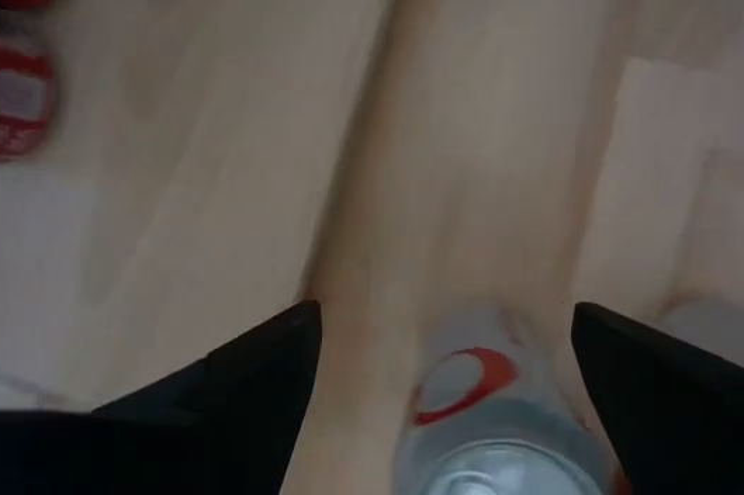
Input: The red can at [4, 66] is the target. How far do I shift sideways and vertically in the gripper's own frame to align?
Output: 17cm left, 6cm up.
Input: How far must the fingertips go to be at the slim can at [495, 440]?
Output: Roughly 4cm.
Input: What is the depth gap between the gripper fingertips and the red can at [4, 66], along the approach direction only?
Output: Roughly 9cm.
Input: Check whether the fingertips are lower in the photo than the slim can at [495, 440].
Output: No.
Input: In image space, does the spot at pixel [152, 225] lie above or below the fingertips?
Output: Above.
